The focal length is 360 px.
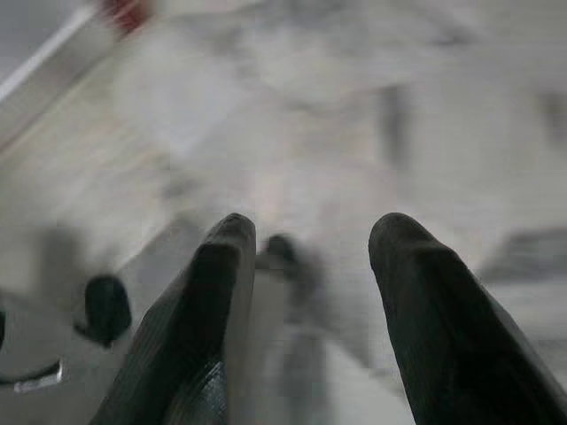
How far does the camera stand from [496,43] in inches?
29.05

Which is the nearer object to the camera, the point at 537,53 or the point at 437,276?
the point at 437,276

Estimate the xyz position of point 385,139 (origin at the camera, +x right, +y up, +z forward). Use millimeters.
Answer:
(190, 128, 668)

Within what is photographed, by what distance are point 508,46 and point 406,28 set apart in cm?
21.6

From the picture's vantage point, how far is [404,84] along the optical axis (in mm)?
710

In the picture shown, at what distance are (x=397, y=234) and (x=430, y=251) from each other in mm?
13

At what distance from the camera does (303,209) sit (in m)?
0.64

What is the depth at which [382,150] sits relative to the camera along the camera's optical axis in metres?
0.66

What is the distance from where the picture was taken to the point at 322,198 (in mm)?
639

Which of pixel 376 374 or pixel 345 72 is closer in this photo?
pixel 376 374

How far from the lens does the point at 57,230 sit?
68.8 centimetres

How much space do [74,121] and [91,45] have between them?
14.8 cm

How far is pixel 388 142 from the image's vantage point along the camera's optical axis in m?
0.67

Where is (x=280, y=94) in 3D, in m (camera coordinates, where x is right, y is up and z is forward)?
(-0.007, 0.221, 0.694)

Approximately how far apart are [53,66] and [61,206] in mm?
257

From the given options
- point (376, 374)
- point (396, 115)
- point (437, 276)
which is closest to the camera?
point (437, 276)

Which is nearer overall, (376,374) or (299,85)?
(376,374)

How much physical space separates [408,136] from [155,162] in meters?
0.48

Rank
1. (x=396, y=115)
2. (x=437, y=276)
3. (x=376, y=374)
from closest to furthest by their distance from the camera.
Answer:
(x=437, y=276), (x=376, y=374), (x=396, y=115)

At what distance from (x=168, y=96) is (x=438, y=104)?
20.88 inches

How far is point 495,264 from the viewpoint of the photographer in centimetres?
61.1

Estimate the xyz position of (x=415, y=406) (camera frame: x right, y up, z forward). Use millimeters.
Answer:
(26, -40, 72)

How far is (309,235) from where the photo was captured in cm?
63.1
